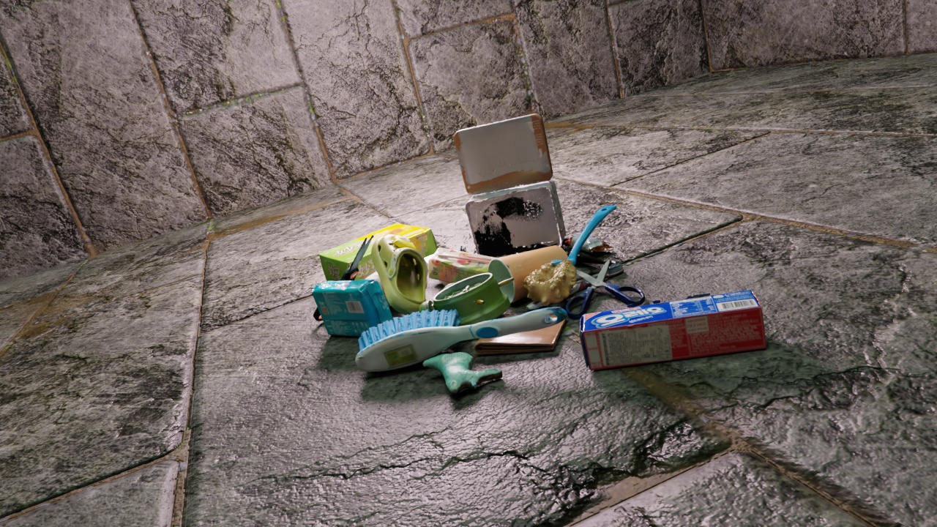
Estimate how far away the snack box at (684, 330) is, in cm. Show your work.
Edges: (581, 342), (763, 318)
True size across the line of sight ≈ 22.1 cm
Size in pixels = √((763 - 581)² + (342 - 318)²) = 184 px
Focal length ≈ 670 px
Distance = focal length · true size / size in pixels = 670 · 22.1 / 184 = 80.5 cm
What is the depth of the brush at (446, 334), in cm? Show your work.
Edges: (357, 365), (562, 308)
True size across the line of sight ≈ 29.4 cm
Size in pixels = √((562 - 357)² + (365 - 308)²) = 213 px
Distance = focal length · true size / size in pixels = 670 · 29.4 / 213 = 92.5 cm
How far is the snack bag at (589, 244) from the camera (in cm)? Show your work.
Edges: (562, 246), (611, 246)
True size across the line of sight ≈ 9.1 cm
Size in pixels = 611 - 562 = 49 px
Distance = focal length · true size / size in pixels = 670 · 9.1 / 49 = 124.4 cm
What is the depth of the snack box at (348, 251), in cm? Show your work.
Edges: (322, 270), (432, 232)
True size across the line of sight ≈ 24.9 cm
Size in pixels = √((432 - 322)² + (270 - 232)²) = 116 px
Distance = focal length · true size / size in pixels = 670 · 24.9 / 116 = 143.8 cm
